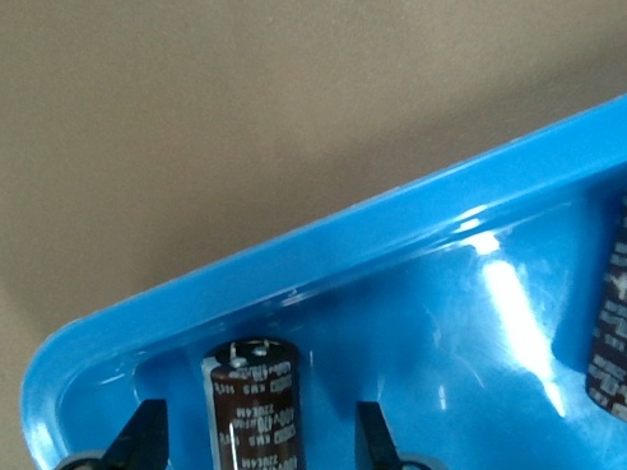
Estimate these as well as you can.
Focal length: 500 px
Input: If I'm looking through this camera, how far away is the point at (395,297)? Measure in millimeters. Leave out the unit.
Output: 156
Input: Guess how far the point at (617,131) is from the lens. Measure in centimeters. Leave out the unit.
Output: 11.4
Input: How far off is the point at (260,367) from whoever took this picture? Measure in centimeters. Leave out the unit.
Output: 13.7
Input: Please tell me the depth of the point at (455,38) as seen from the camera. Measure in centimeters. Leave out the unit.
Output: 14.6
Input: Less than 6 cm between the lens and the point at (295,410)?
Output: Nope.
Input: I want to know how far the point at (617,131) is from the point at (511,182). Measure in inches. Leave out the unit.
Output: 1.0
